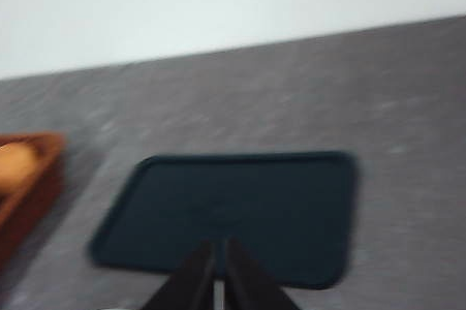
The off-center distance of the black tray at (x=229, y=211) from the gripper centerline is 1.3 cm to the right.
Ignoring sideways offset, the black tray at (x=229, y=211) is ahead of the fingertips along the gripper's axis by 31.3 cm.
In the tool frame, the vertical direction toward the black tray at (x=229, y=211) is down.
